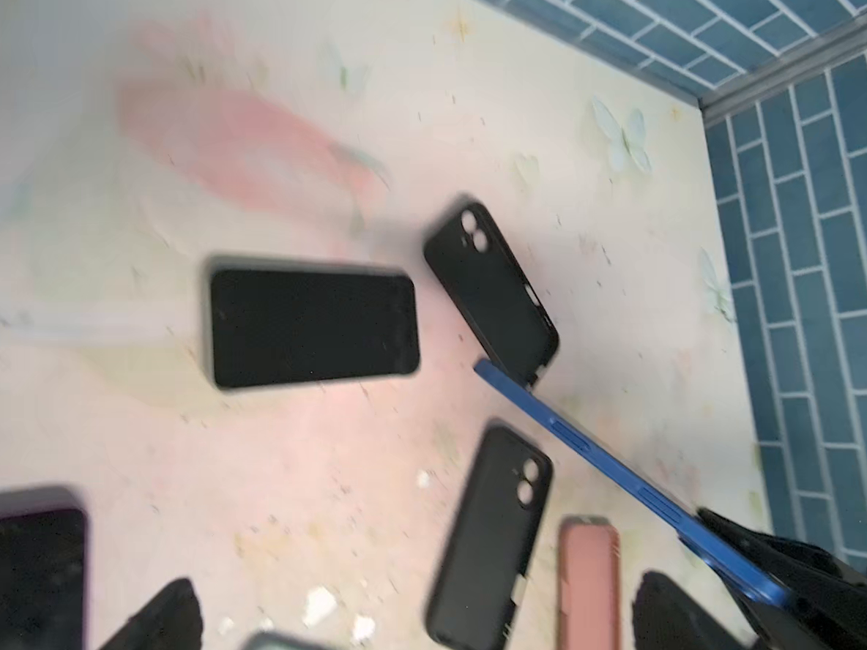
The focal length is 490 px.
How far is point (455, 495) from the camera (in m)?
0.37
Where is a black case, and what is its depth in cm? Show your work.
Position in the image: (491, 289)
Edge pixels: (443, 214), (540, 374)
Size in the image = √((540 − 443)² + (374 − 214)²) = 187 px
True size ≈ 15.6 cm
Distance = focal length × true size ÷ size in the image = 490 × 15.6 ÷ 187 = 40.9 cm
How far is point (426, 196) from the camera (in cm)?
40.0
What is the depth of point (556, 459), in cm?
43.6
